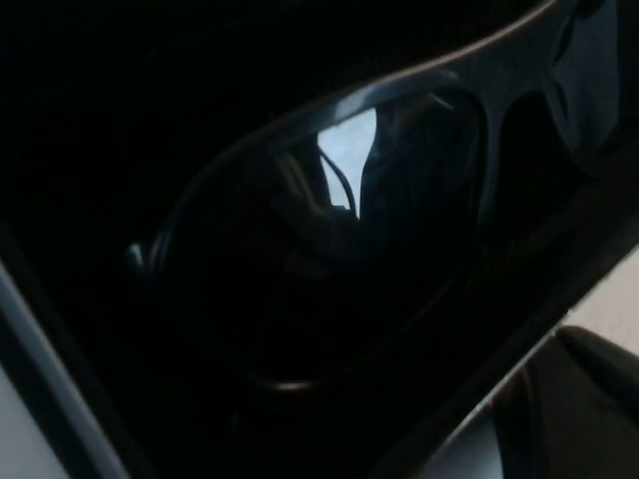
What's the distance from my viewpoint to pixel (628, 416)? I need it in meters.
0.078 m.
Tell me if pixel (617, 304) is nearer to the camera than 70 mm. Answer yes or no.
No.
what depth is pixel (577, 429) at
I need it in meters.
0.073 m.
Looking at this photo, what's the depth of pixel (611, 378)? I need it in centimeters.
8.9 cm.
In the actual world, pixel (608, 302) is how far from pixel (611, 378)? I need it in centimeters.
5.5 cm.
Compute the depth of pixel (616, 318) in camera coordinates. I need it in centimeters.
13.8 cm.
